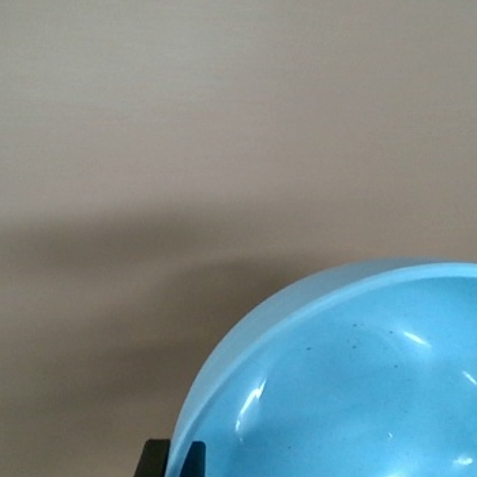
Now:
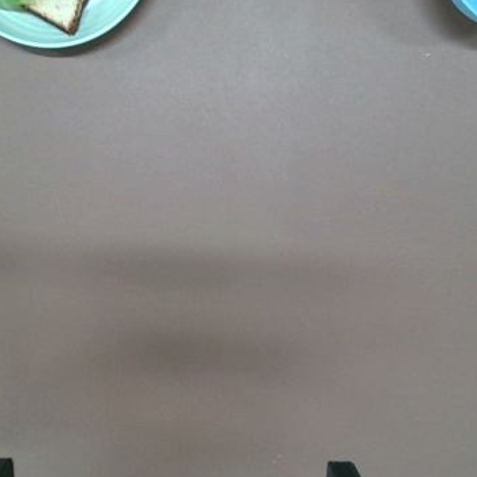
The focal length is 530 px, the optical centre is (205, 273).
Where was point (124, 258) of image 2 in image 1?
[13, 406]
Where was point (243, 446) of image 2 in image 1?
out of view
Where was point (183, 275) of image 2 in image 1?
[123, 410]
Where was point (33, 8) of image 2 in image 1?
out of view
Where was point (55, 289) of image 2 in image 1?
out of view
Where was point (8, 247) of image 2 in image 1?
out of view
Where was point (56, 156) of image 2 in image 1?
out of view
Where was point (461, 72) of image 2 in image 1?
out of view
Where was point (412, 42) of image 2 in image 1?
out of view
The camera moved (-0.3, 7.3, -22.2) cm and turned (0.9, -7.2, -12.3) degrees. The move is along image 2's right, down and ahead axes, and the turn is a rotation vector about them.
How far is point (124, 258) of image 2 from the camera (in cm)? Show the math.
Match in image 1: (13, 406)
Lens distortion: small
Without the rotation = (13, 406) rotated by (-0.9, 7.2, 12.3) degrees = (61, 374)
Parallax in y = 374 - 258 = 116 px
Pixels from centre = 374 - 273 = 101 px
Depth = (focal length · move down - pixels from centre · move ahead) / parallax = (530 · 7.3 - 101 · (-22.2)) / 116 = (3869 - (-2242.2)) / 116 = 6111.2 / 116 = 52.7 cm
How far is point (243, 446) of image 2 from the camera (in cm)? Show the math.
Match in image 1: out of view, so can't triangulate
Estimated depth ≈ 57.6 cm
